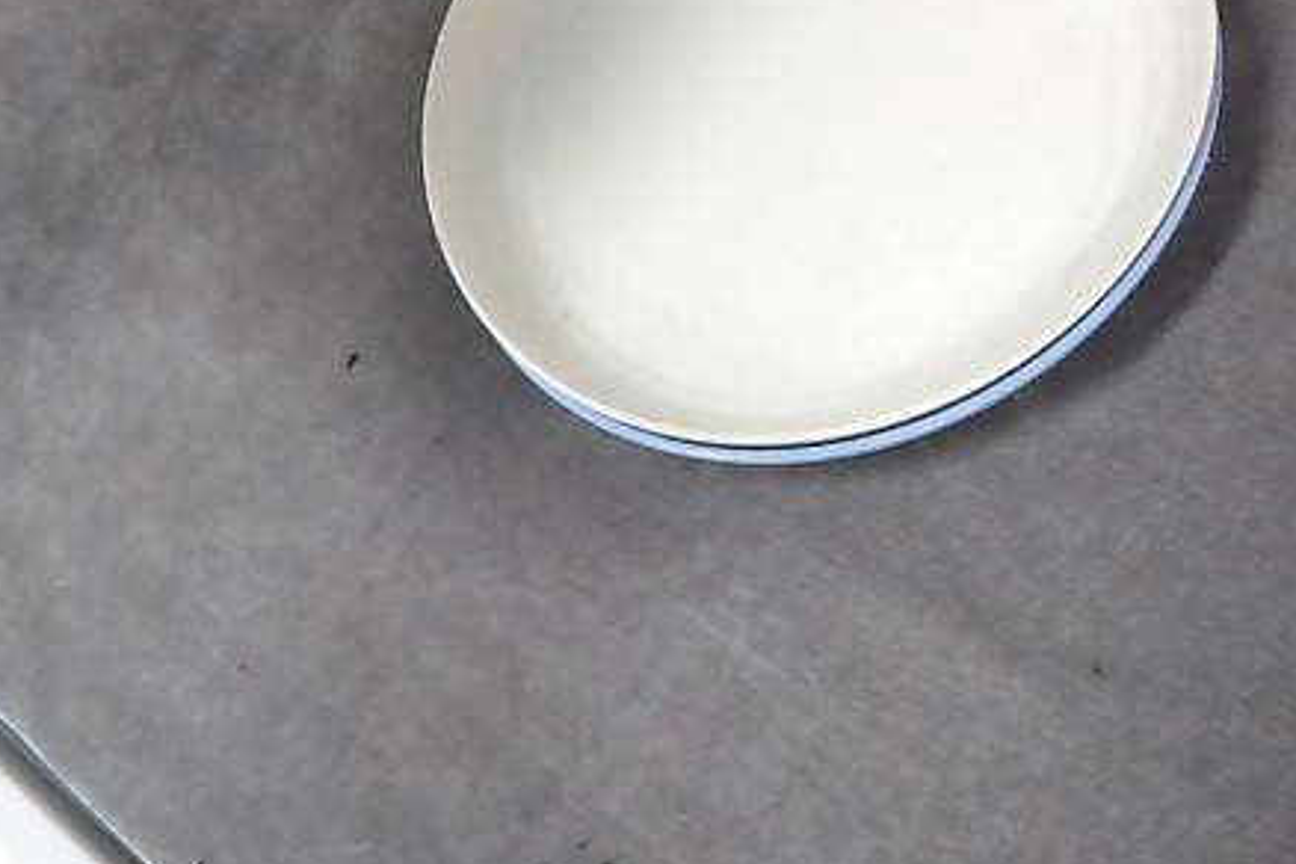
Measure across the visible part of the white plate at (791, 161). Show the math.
Actual size ≈ 20.2 cm
Edge pixels: (427, 170), (1196, 170)
Size in pixels = 1196 - 427 = 769 px
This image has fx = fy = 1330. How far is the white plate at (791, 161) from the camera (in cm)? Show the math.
Depth = focal length × actual size / size in pixels = 1330 × 20.2 / 769 = 34.9 cm
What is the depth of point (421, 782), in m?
0.357
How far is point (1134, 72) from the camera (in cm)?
33.2
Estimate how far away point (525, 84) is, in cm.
40.9
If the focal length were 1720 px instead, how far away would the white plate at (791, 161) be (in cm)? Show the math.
Depth = focal length × actual size / size in pixels = 1720 × 20.2 / 769 = 45.2 cm
